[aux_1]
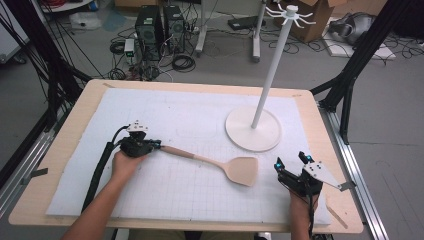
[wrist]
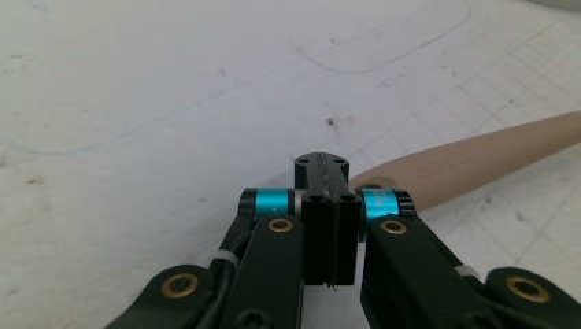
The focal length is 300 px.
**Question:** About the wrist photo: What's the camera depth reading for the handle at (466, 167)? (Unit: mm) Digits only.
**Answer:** 119

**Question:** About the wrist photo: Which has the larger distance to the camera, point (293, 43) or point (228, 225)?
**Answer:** point (293, 43)

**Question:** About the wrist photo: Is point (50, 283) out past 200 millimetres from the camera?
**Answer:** No

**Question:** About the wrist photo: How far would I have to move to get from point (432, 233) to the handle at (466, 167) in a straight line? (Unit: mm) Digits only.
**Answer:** 59

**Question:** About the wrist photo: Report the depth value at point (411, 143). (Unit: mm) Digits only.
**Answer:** 136

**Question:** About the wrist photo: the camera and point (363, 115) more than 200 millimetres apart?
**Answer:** No

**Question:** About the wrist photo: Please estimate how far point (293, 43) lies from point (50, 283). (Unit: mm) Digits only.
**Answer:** 144

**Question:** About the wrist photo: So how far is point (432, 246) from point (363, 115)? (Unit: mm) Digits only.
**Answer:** 86

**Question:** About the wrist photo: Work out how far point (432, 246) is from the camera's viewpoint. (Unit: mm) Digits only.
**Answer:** 64

